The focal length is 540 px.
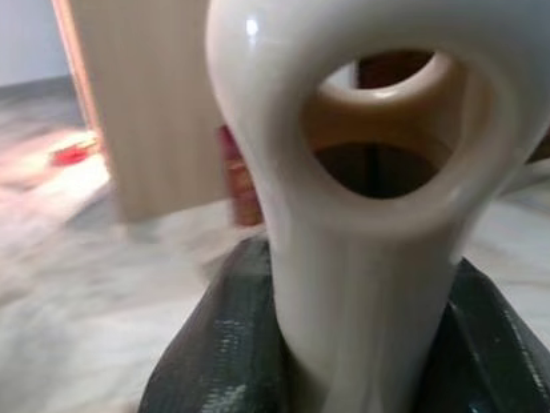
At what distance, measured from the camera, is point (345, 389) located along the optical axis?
68 millimetres

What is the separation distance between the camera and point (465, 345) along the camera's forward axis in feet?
0.217

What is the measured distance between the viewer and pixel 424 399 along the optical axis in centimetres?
7.5

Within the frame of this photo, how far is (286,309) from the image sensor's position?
0.209 ft

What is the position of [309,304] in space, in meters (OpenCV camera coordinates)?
(0.004, 0.011, 0.061)

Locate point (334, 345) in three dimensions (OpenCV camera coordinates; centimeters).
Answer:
(0.7, 1.6, 6.3)

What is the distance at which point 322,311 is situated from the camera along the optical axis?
6.0cm

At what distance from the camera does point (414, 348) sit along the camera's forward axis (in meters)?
0.065

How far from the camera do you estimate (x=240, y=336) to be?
6.5cm

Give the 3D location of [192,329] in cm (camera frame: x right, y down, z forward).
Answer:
(-1.1, 1.6, 7.0)

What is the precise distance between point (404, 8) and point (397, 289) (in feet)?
0.092

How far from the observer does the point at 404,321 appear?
0.198 feet

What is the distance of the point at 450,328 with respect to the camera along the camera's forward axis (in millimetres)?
70
